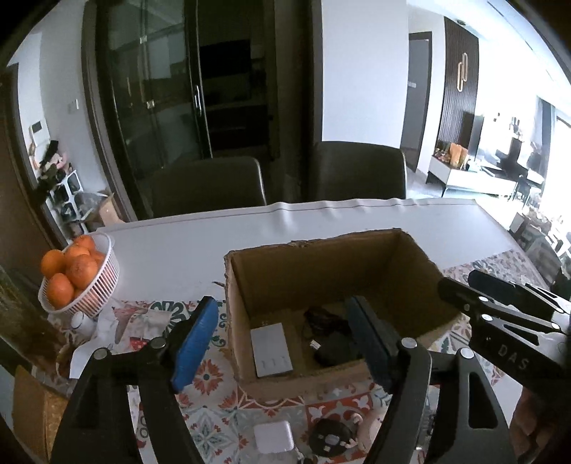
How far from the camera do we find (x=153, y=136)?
1.198m

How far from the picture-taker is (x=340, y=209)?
576mm

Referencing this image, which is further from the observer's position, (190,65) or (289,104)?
(289,104)

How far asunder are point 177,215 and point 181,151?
3.300ft

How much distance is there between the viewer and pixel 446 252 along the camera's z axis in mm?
438

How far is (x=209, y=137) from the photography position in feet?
4.185

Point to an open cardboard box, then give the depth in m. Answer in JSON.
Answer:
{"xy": [321, 257], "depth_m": 0.265}

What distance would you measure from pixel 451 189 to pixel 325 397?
280.6 cm

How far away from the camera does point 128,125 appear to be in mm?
1092

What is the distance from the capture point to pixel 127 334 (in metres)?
0.248

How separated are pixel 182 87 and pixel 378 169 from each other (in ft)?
4.066

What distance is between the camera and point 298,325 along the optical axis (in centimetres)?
31.4

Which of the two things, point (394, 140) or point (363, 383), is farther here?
point (394, 140)

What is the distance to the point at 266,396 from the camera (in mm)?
203

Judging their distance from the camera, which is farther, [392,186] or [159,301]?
[392,186]

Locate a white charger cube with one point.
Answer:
(272,437)

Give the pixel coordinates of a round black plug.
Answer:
(329, 437)

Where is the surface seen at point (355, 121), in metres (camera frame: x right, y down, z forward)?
(0.463, -0.775, 1.191)

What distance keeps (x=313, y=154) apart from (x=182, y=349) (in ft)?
2.535

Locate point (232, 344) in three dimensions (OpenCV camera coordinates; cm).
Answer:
(-4.1, 8.3, 16.2)
